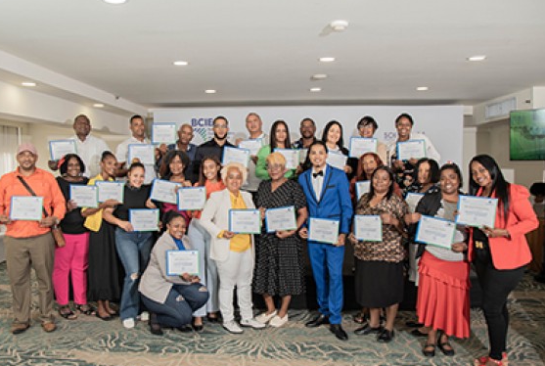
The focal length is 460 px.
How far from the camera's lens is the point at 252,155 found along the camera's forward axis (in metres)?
5.03

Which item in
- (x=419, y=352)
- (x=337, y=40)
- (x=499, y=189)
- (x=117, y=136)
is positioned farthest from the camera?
(x=117, y=136)

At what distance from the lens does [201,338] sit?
3.88 meters

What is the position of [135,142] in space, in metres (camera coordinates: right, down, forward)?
(-1.64, -0.49, 5.44)

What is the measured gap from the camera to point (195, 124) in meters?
8.01

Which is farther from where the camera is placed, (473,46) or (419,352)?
(473,46)

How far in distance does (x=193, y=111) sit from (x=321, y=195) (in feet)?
15.4

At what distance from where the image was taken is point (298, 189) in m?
3.98

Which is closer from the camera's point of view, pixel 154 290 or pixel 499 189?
pixel 499 189

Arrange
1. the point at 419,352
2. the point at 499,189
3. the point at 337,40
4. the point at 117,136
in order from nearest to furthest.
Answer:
the point at 499,189 → the point at 419,352 → the point at 337,40 → the point at 117,136

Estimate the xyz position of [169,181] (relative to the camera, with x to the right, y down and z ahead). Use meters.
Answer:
(-0.93, -0.01, 4.10)

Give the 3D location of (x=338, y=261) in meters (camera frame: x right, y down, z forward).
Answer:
(0.56, 0.67, 3.89)

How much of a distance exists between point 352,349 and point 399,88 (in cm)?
458

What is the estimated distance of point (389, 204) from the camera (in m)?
3.63

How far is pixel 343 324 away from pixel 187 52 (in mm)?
3113

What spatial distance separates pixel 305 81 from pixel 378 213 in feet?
10.8

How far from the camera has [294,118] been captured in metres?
7.90

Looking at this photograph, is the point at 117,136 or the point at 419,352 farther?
the point at 117,136

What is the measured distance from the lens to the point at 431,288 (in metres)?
3.52

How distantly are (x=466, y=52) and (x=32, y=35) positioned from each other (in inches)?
167

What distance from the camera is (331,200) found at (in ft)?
12.7

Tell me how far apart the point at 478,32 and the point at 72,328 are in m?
4.49

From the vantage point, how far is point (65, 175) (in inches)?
169
